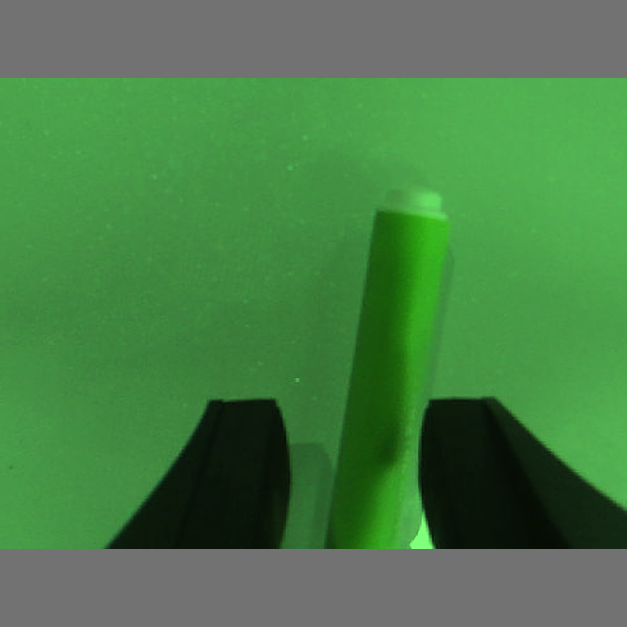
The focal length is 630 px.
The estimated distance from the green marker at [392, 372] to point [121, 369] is 64 mm.
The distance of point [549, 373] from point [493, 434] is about 46 mm.
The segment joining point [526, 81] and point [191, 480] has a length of 105 mm.
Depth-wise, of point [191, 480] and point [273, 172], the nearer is point [191, 480].
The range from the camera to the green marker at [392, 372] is 120 mm.
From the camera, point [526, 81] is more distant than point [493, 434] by 34 mm.
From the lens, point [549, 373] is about 139 mm away.
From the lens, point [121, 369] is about 146 mm away.
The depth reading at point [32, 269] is 146 mm.
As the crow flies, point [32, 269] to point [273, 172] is 59 mm.
